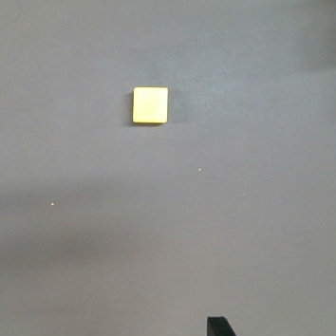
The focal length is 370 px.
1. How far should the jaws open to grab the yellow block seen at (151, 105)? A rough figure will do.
5 cm
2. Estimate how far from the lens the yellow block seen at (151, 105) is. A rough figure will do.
53 cm
